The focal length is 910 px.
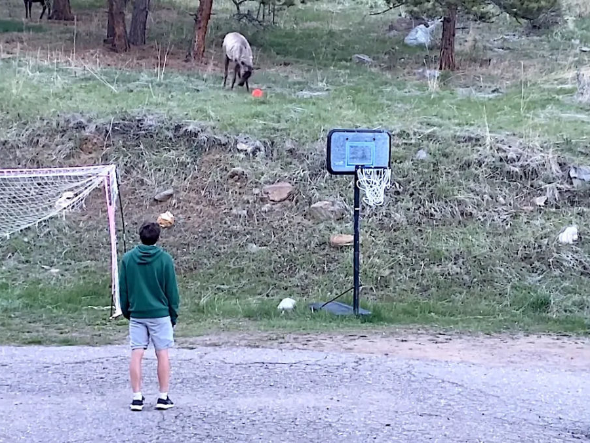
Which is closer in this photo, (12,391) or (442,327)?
(12,391)

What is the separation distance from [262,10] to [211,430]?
74.5 feet

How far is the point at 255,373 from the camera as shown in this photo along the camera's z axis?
24.2 feet

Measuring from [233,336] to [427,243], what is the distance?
391 cm

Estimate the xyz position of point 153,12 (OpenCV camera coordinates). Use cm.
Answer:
(-426, -627, 2759)

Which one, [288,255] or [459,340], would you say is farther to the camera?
[288,255]

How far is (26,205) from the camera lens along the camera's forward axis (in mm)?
13087

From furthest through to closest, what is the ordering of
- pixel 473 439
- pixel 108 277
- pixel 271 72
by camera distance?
pixel 271 72, pixel 108 277, pixel 473 439

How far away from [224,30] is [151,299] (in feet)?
65.5

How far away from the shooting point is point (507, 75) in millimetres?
19926

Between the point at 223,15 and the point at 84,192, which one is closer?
the point at 84,192

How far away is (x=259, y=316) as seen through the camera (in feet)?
34.2

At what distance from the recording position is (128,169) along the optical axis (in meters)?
14.1

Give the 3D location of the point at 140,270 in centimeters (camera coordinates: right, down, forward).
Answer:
(-106, 33, 629)

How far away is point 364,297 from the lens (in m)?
11.2

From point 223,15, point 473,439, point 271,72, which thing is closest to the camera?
point 473,439

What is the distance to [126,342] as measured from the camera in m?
8.89

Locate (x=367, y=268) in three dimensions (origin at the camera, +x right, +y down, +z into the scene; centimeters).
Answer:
(93, 60, 1176)

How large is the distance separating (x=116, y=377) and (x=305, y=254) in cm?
518

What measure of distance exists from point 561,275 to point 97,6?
21.5 metres

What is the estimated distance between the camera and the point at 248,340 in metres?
8.93

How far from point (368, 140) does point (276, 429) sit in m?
4.64

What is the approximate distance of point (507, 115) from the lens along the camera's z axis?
15.6 m
